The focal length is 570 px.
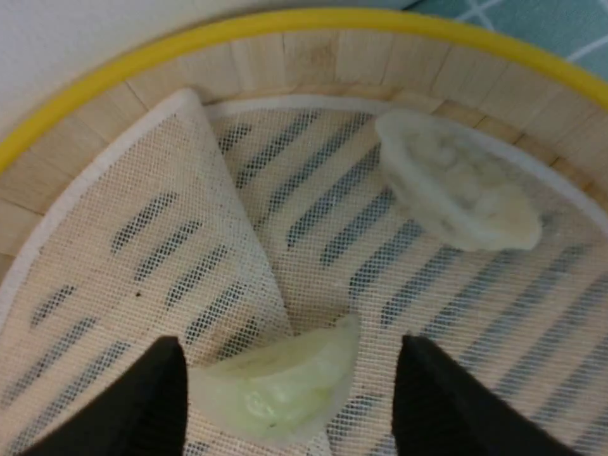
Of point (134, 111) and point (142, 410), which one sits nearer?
point (142, 410)

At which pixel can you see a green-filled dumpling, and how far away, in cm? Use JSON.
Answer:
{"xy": [277, 393], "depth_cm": 16.1}

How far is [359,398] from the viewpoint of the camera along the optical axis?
180 millimetres

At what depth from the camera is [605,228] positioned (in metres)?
0.189

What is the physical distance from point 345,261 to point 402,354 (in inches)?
3.31

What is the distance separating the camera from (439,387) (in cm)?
9.2

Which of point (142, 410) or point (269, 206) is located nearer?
point (142, 410)

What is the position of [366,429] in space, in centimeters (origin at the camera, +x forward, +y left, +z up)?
(17.8, -1.9, -6.3)

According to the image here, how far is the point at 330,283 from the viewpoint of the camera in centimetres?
19.2

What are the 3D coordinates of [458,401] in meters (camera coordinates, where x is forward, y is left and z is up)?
(0.088, -0.023, -0.026)

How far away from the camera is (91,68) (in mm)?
181

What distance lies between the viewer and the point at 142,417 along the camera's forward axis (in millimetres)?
85

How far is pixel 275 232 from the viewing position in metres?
0.197

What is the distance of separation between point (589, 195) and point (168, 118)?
0.473 feet

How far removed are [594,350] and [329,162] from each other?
0.104 m

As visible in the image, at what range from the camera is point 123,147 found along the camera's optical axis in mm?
201

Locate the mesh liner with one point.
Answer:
[156,253]

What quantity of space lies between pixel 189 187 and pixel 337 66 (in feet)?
0.218
